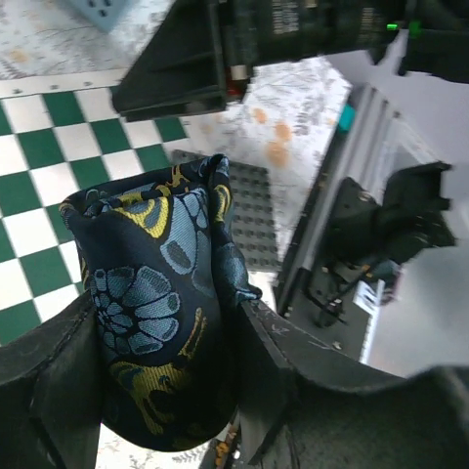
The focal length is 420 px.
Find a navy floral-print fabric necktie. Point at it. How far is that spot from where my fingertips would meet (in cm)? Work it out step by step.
Where the fingertips would meet: at (170, 292), depth: about 14.9 cm
Navy floral-print fabric necktie: at (161, 259), depth: about 11.1 cm
Ahead = object depth - fingertip depth = 11.1 - 14.9 = -3.8 cm
Right of the fingertips: about -0.2 cm
Down from the fingertips: about -1.3 cm
Straight-line distance = sqrt(ahead^2 + right^2 + down^2) = sqrt((-3.8)^2 + (-0.2)^2 + (-1.3)^2) = 4.0 cm
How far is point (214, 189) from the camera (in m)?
0.130
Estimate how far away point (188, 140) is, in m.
0.478
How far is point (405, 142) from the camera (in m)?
0.691
